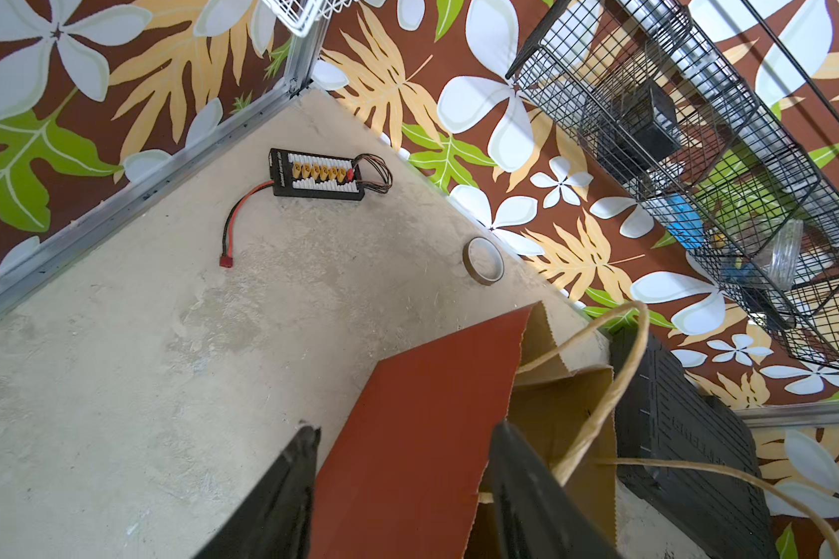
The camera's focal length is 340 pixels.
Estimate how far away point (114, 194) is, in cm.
41.8
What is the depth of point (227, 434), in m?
0.343
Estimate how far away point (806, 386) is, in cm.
66.9
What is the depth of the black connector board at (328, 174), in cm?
51.4
